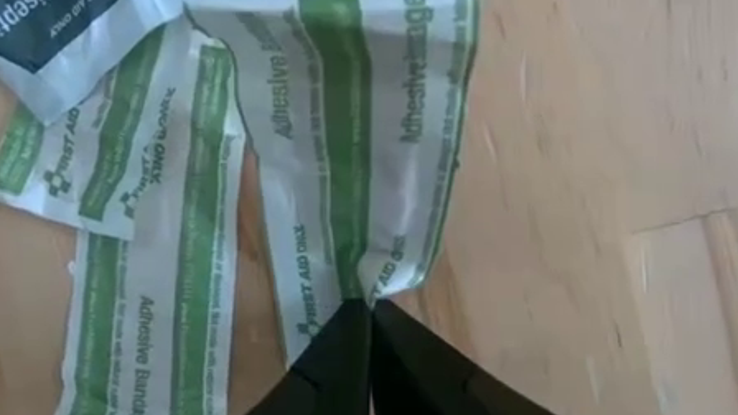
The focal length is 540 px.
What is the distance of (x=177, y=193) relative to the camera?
92mm

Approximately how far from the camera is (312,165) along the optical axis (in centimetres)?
9.8

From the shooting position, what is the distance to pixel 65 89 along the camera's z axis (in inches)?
3.41

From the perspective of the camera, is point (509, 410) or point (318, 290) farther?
point (318, 290)

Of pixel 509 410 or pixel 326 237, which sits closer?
pixel 509 410

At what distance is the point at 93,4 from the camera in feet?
0.28

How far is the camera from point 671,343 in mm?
100

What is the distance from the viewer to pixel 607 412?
0.327 feet

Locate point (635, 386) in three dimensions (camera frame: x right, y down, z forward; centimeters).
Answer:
(4.8, 3.3, 10.0)

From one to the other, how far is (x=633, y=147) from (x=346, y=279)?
2.19 inches

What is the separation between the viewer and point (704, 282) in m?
0.10

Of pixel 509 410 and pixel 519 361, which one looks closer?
pixel 509 410

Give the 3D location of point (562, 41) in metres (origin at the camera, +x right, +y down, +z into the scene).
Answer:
(0.033, -0.028, 0.096)

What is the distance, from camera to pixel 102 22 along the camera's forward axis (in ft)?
0.28

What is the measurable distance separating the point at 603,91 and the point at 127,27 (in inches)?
3.23

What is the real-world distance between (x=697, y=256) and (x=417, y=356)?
0.188 feet

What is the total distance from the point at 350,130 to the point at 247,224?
0.03 m

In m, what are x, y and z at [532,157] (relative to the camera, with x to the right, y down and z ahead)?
(0.028, -0.009, 0.096)

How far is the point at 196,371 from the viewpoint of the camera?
0.09 meters

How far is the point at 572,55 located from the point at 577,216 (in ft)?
0.09

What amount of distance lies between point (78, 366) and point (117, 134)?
0.04 m
